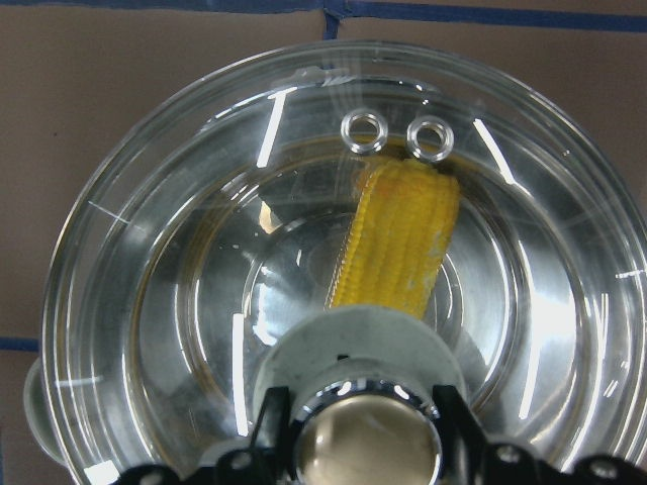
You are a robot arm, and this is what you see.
Depth reading at the point at 79,126 in cm?
About 31.5 centimetres from the camera.
Need depth of the point at 129,450 from the camera. Use cm.
20.0 centimetres from the camera.
Work out how far the point at 363,85 is from the camera's viewpoint. Use cm.
I'd estimate 19.1 centimetres.
Which is more close to camera, the point at 551,173 or the point at 327,418?
It's the point at 327,418.
depth from camera for the point at 142,271
Use cm.
The depth is 20.7 centimetres.
